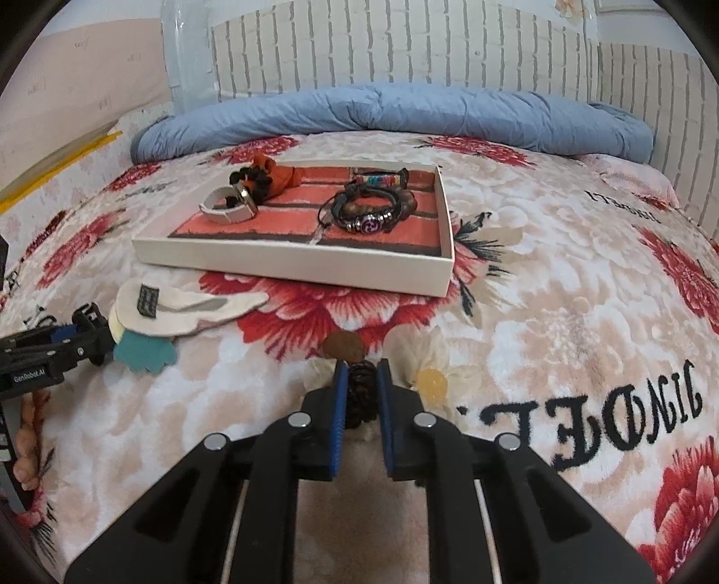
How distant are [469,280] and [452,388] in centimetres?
10.4

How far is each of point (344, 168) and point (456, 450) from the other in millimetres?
389

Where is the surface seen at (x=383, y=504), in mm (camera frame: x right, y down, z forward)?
(10, 95, 99)

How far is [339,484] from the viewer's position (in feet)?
0.353

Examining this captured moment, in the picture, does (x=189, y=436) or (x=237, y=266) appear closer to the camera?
(x=189, y=436)

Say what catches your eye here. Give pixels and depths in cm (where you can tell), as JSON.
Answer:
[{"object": "white brick wall", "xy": [405, 45]}, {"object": "cream flower", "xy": [432, 373], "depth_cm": 12.9}, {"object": "brown bead", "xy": [344, 346], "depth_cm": 16.8}, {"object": "dark braided bracelet", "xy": [362, 391]}]

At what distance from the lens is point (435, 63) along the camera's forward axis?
804mm

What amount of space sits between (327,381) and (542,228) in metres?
0.298

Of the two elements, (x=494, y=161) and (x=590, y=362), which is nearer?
(x=590, y=362)

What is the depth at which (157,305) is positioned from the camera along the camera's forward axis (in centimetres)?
16.4

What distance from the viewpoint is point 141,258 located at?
24.3cm

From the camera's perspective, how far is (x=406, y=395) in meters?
0.091

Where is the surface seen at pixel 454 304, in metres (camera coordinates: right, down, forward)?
(0.070, 0.007, 0.199)

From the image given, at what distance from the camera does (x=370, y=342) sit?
0.175 meters

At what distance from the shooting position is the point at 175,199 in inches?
15.80

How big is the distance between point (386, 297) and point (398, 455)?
0.148 meters

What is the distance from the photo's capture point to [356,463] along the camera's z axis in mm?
116

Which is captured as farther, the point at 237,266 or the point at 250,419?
the point at 237,266
